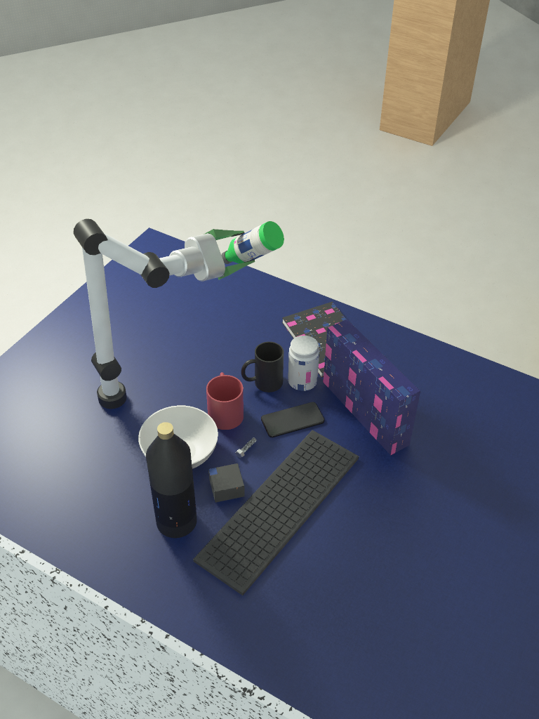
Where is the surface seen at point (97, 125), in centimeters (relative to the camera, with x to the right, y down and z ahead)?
(-84.4, -115.2, 416.1)

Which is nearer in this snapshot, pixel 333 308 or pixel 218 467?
pixel 218 467

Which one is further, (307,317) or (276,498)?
(307,317)

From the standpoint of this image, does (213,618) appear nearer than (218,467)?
Yes

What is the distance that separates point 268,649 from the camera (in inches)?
64.03

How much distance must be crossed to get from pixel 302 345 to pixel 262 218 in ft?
5.62

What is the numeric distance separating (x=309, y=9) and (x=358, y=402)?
3.84 meters

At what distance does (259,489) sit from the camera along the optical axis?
1.87 meters

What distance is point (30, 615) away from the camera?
5.901 ft

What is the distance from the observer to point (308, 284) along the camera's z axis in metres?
3.33

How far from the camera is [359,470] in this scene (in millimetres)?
1928

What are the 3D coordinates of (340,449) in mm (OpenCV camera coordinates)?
(164, 208, 1948)

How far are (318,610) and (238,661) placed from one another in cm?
18.9

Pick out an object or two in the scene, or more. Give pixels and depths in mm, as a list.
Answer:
- mug (267, 366): 2030 mm
- keyboard (275, 512): 1827 mm

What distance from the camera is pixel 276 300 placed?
91.94 inches

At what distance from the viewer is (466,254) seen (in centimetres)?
347.2

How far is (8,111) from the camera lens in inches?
167.27

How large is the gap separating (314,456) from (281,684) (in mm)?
531
